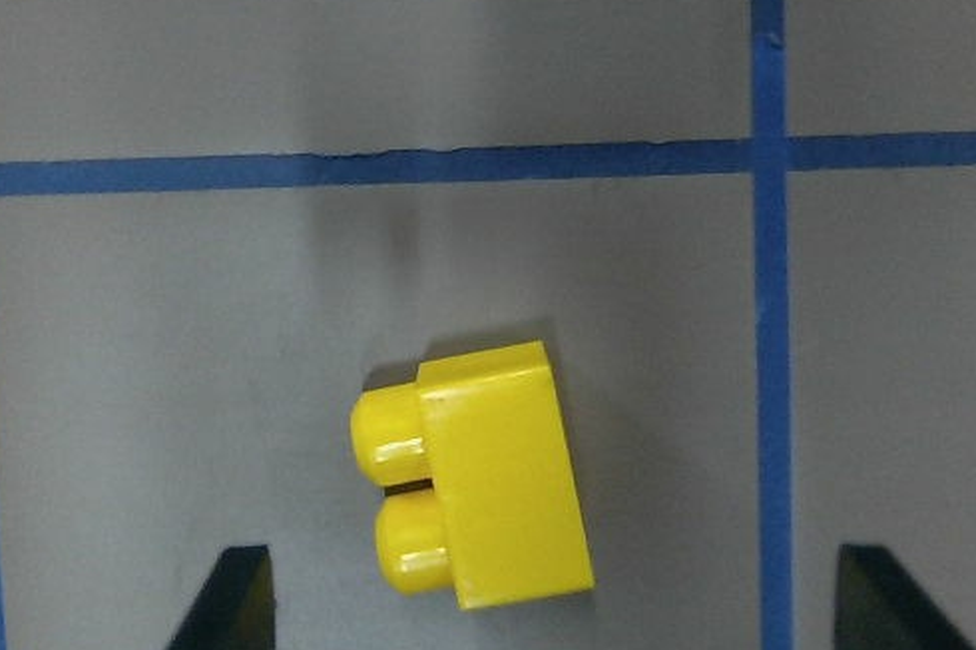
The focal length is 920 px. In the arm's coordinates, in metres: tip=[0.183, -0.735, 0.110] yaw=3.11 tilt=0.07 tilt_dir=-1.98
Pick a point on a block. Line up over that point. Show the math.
Block: pixel (481, 475)
Going straight down, the gripper lands at: (530, 432)
Error right in the picture ≈ -0.014 m
Error up in the picture ≈ -0.011 m
Picture right, in the arm's axes = (cos(yaw), sin(yaw)) = (cos(3.11), sin(3.11)) = (-1.000, 0.032)
Picture up, in the arm's axes = (-sin(yaw), cos(yaw)) = (-0.032, -1.000)
Move = error right × picture right + error up × picture up = -0.014 × (-1.000, 0.032) + (-0.011) × (-0.032, -1.000) = (0.014, 0.011) m
Goal = tip + move = (0.183, -0.735) + (0.014, 0.011) = (0.197, -0.724) m
Distance to move = √(0.014² + 0.011²) = 0.018 m
Lined up before the move (within 0.02 m)? 0.018 < 0.02, so yes
